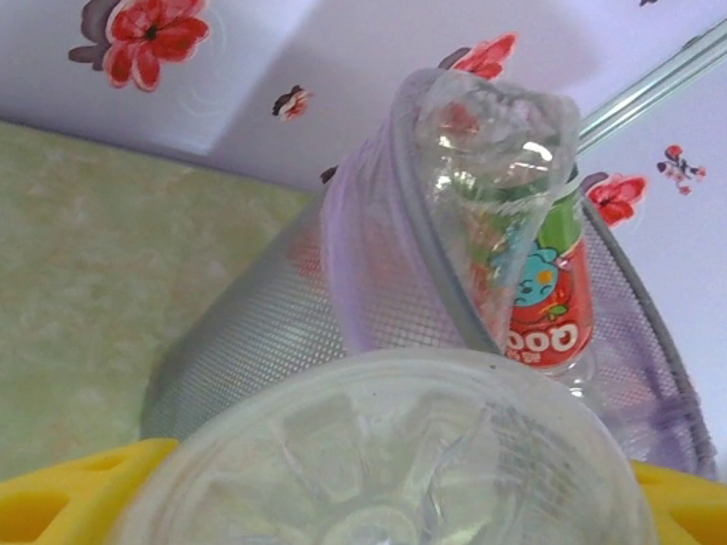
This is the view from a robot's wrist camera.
(1) In this picture, how far from the camera is the surface at x=103, y=68? No need to be exact.
Solution: 42 cm.
(2) The surface at x=142, y=424 and the surface at x=324, y=499: distance? No need to be exact.
Solution: 34 cm.
(3) Work out how far the surface at x=142, y=424 is from the camera's viewpoint. No need to be exact.
Solution: 37 cm.
(4) How far away from the viewer does the surface at x=93, y=350 sit? No need to be exact.
Solution: 37 cm.
(5) what depth is the surface at x=711, y=527 at
No need to be exact.
Solution: 6 cm.
